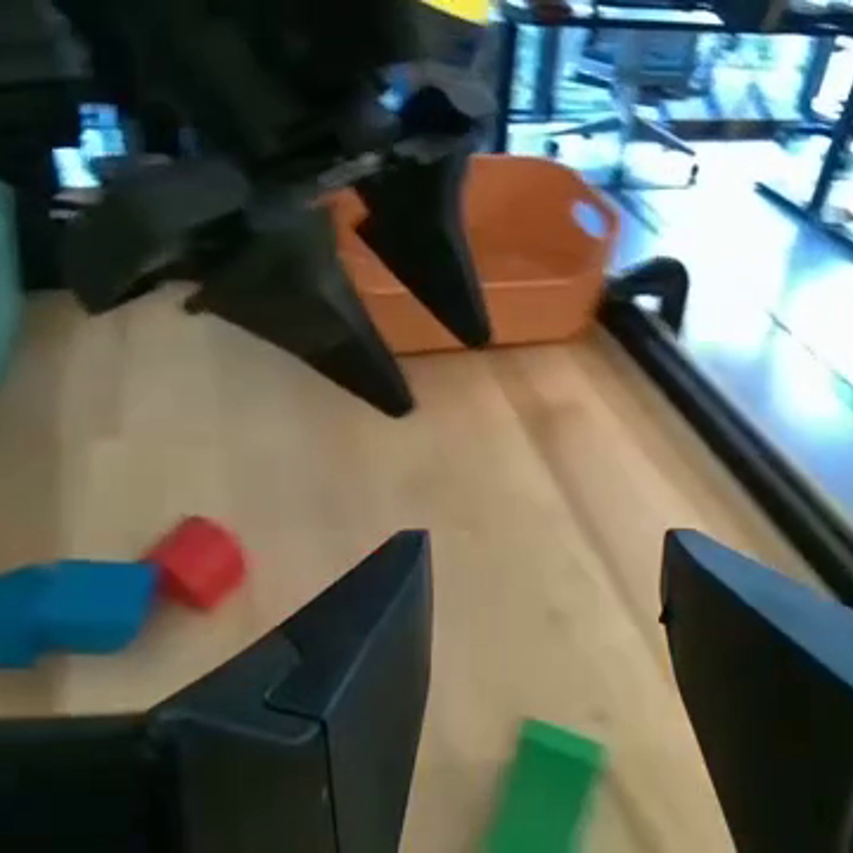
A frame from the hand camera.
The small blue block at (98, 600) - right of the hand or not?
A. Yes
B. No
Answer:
B
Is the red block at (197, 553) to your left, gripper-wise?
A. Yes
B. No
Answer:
A
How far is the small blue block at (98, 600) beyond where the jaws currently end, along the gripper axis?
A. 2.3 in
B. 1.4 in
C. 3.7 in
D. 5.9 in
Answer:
D
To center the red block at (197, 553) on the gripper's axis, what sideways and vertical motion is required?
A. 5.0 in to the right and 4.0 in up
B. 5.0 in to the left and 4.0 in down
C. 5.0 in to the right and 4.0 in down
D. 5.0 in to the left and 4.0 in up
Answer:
B
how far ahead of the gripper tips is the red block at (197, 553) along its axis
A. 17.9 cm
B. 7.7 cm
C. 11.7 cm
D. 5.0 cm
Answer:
A
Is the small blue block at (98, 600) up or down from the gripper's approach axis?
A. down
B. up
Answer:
A
